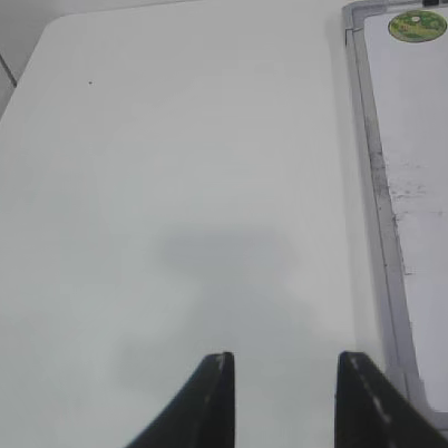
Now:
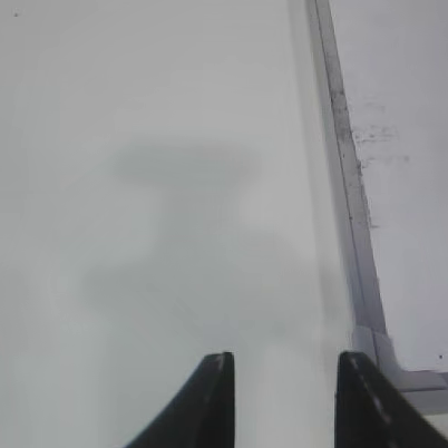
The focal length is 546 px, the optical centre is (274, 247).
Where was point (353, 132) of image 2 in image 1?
[390, 187]
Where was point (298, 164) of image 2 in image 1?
[336, 215]
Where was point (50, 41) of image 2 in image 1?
[118, 104]
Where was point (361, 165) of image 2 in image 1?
[396, 218]
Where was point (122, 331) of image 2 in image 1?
[164, 360]
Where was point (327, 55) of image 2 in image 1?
[367, 120]
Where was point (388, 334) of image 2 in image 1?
[419, 376]
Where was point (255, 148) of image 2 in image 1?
[297, 200]
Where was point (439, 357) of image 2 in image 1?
out of view
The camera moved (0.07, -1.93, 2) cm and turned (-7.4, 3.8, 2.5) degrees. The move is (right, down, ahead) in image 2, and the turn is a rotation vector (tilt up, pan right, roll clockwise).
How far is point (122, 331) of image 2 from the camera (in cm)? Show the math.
Match in image 1: (164, 360)
Lens distortion: small
Corrected for the turn = (164, 360) rotated by (7.4, -3.8, -2.5) degrees = (132, 295)
Shift in y = 295 - 331 = -36 px
Pixels from centre = 295 - 247 = 48 px
Depth = (focal length * move down - pixels from centre * move ahead) / shift = (546 * (-1.93) - 48 * 2) / (-36) = (-1053.78 - 96) / (-36) = -1149.78 / (-36) = 31.9 cm
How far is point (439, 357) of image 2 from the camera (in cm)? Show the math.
Match in image 1: out of view, so can't triangulate
Depth ~ 28.7 cm
